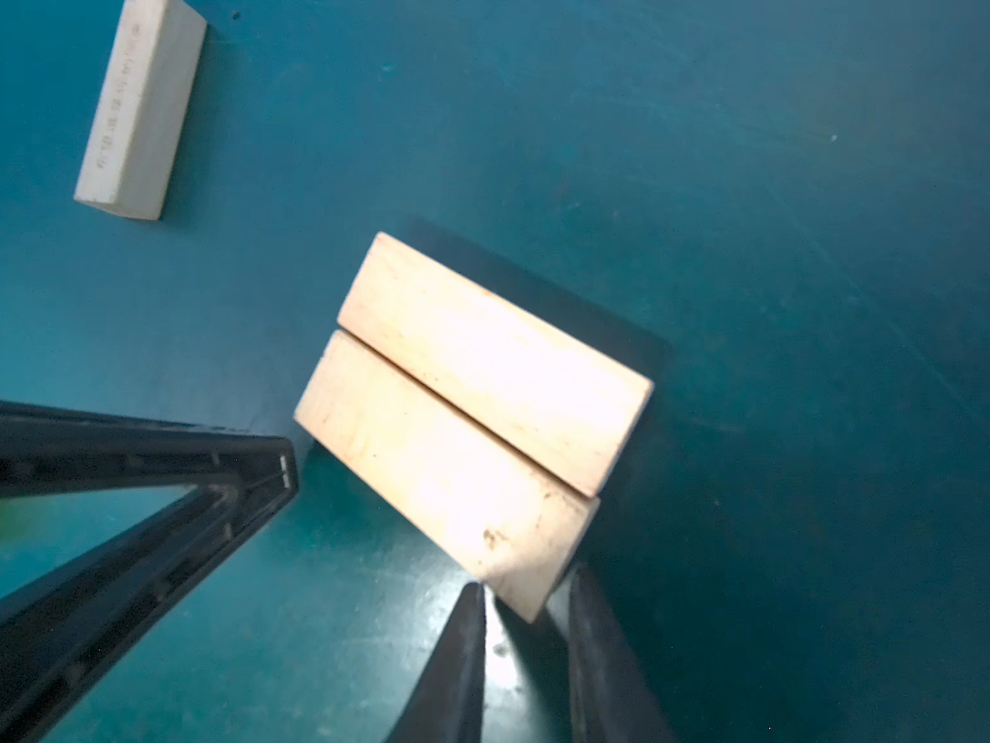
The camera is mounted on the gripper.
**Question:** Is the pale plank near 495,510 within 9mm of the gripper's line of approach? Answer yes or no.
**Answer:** No

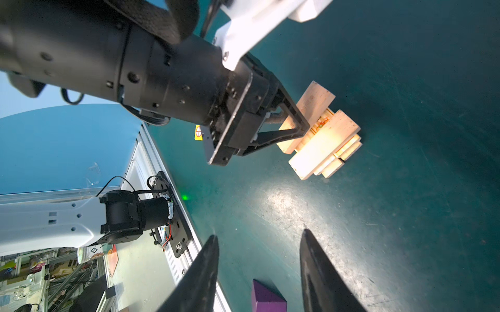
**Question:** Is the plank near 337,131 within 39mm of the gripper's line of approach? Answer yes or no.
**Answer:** No

